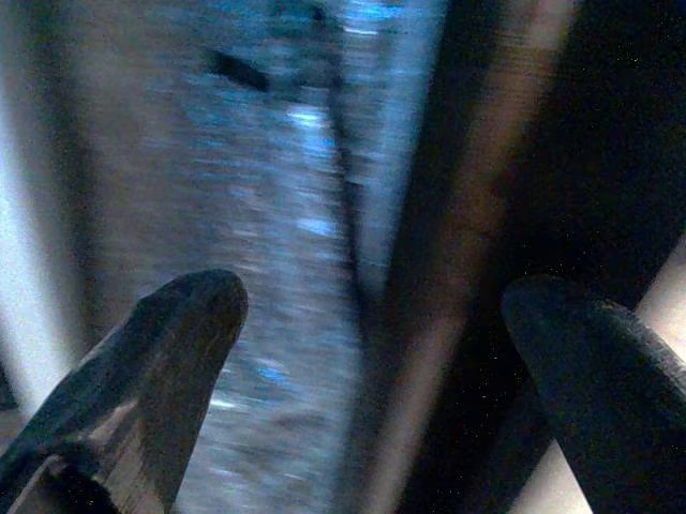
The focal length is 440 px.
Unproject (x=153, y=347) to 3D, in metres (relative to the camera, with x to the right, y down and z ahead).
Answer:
(-0.028, 0.014, 0.064)

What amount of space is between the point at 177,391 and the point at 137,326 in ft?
0.04

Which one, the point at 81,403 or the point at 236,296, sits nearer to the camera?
the point at 81,403

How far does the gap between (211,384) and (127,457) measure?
0.03 m

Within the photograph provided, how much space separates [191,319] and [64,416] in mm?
22

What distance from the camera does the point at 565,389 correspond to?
76 mm

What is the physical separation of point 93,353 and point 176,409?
0.049ft

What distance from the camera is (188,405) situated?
0.234ft

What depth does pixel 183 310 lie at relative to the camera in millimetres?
73

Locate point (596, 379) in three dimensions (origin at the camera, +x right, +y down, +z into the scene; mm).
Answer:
(41, 20, 69)

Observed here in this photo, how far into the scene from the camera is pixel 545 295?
0.285 feet

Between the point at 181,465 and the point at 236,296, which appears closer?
the point at 181,465

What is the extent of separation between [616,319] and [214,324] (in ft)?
0.23

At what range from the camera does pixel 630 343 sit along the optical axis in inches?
2.64

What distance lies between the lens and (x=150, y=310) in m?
0.07

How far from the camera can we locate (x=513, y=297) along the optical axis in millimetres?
96

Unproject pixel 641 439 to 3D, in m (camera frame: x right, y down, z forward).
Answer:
(0.043, 0.026, 0.061)

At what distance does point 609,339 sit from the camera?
0.07m

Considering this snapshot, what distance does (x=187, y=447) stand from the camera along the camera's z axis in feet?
0.23

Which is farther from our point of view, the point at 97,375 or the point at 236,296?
the point at 236,296
